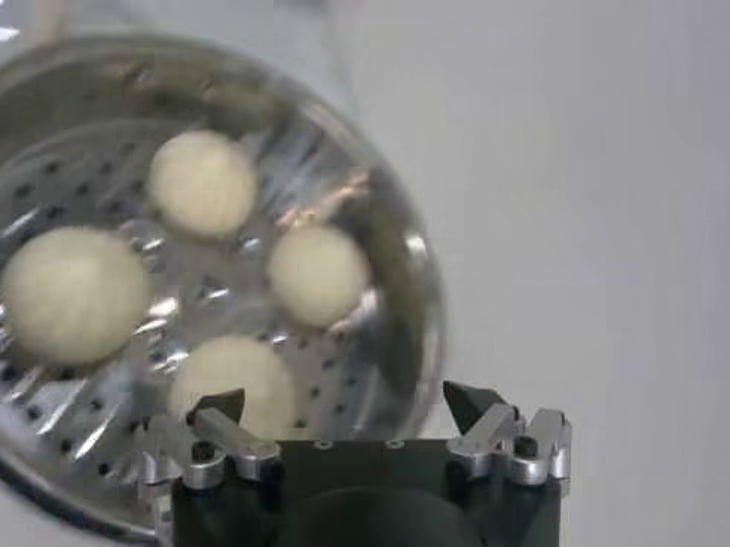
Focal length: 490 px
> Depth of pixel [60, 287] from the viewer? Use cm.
23.1 cm from the camera.
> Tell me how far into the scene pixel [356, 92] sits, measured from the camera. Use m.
I'd estimate 0.752 m.
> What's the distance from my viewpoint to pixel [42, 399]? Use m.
Around 0.241 m.
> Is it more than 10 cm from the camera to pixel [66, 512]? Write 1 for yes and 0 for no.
1
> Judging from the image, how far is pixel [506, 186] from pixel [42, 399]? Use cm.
roughly 47.3 cm
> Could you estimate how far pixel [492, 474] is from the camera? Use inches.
The depth is 6.3 in.
